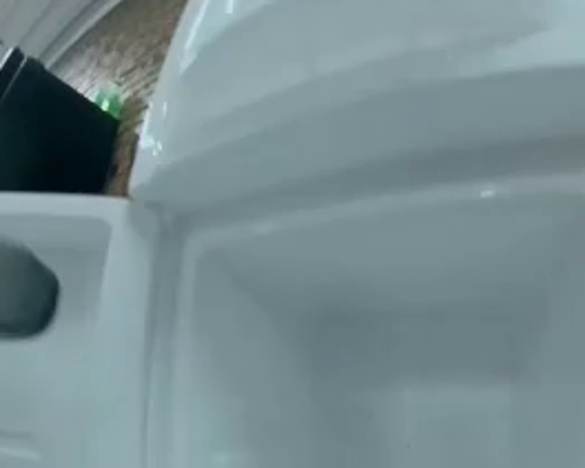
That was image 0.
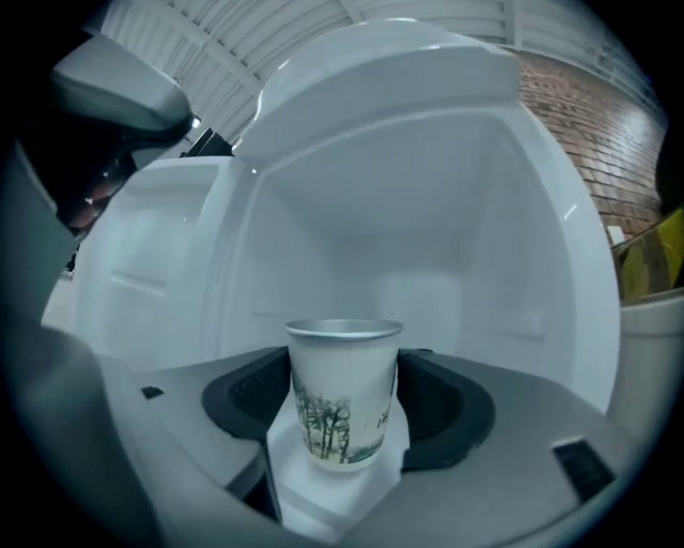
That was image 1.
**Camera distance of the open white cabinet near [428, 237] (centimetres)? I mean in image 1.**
22.2 centimetres

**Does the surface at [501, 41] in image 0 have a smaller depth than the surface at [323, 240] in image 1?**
yep

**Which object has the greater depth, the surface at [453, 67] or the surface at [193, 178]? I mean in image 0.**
the surface at [193, 178]

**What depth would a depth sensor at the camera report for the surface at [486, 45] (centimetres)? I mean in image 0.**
12.7 centimetres

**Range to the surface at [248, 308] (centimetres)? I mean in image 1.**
14.8 centimetres

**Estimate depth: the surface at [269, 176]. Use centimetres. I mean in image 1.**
15.5 centimetres

